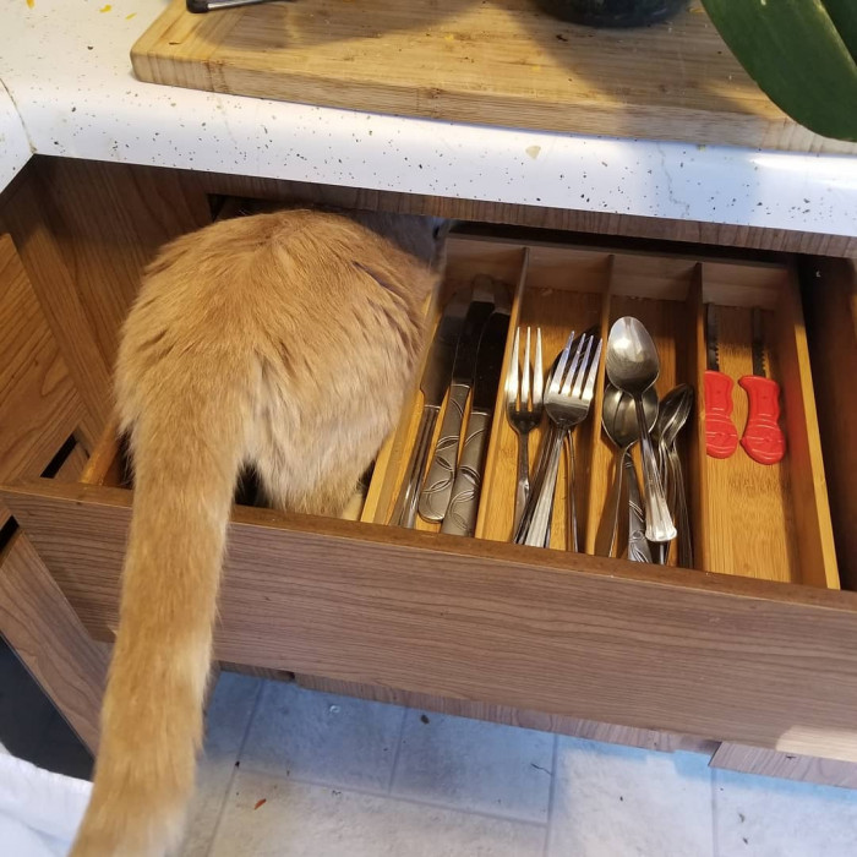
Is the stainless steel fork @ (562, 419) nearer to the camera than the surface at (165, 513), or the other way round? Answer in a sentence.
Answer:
Of the surface at (165, 513) and the stainless steel fork @ (562, 419), the lower depth value goes to the surface at (165, 513).
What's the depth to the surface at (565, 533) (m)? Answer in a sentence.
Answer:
Relative to the camera, the surface at (565, 533) sits at a depth of 0.908 m.
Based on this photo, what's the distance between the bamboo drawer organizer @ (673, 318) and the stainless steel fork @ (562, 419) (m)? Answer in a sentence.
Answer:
The actual distance between the bamboo drawer organizer @ (673, 318) and the stainless steel fork @ (562, 419) is close to 0.155 m.
